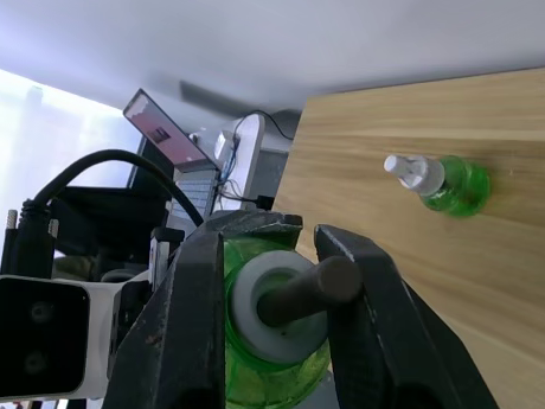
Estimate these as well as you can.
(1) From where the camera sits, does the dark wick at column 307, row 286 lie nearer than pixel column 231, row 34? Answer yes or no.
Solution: Yes
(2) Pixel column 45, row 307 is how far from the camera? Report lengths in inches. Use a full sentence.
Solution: The camera sees pixel column 45, row 307 at a depth of 6.5 inches.
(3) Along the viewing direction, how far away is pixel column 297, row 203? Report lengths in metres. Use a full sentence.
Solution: The distance between the lens and pixel column 297, row 203 is 0.625 metres.
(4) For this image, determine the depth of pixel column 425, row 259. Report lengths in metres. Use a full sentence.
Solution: Pixel column 425, row 259 appears at a camera distance of 0.404 metres.
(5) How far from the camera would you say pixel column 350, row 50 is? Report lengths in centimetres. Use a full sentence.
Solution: Pixel column 350, row 50 has a depth from the camera of 54.6 centimetres.
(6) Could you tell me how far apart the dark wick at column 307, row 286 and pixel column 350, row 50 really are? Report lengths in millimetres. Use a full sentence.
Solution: Between the dark wick at column 307, row 286 and pixel column 350, row 50, the distance is 515 millimetres.
